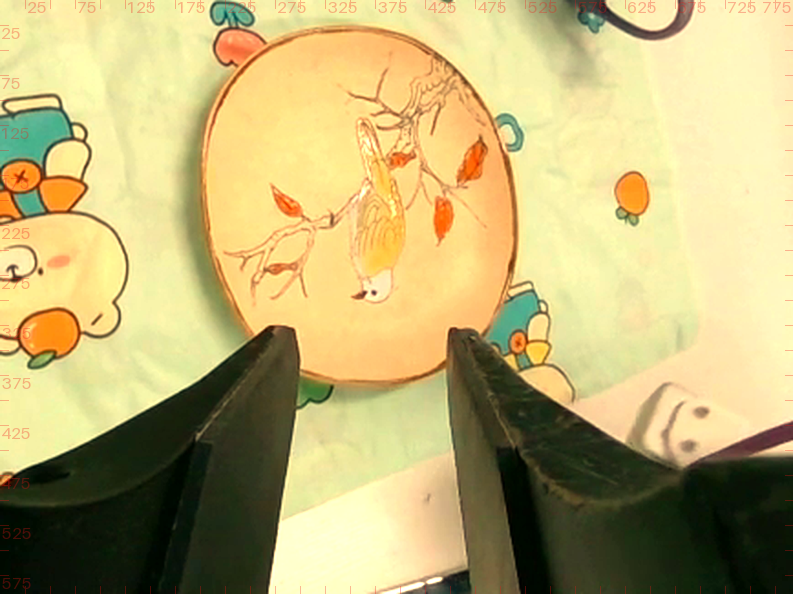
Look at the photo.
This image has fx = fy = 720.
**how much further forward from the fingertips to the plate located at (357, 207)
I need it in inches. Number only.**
7.7

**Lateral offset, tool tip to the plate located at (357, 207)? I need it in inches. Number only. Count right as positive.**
-0.6

